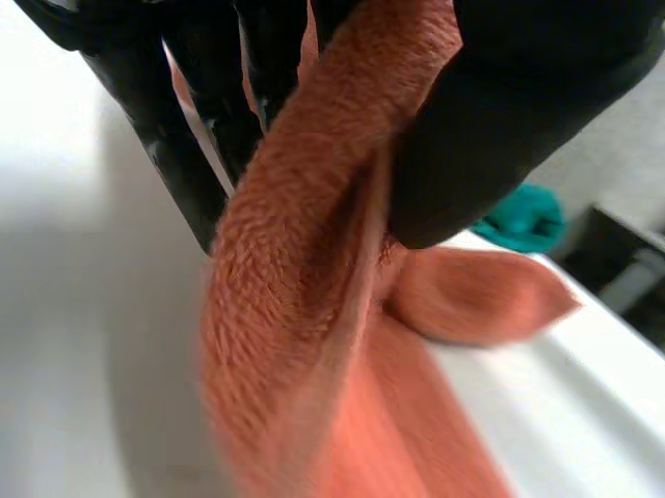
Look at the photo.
camera range to the teal cloth at (520, 217) - 1.7ft
the surface at (522, 219) depth from viewpoint - 1.8ft
the surface at (576, 159) to the surface at (522, 219) straight line - 3.1ft
the surface at (576, 159) distance from lens - 4.2ft
depth reading for the surface at (612, 127) - 4.1ft
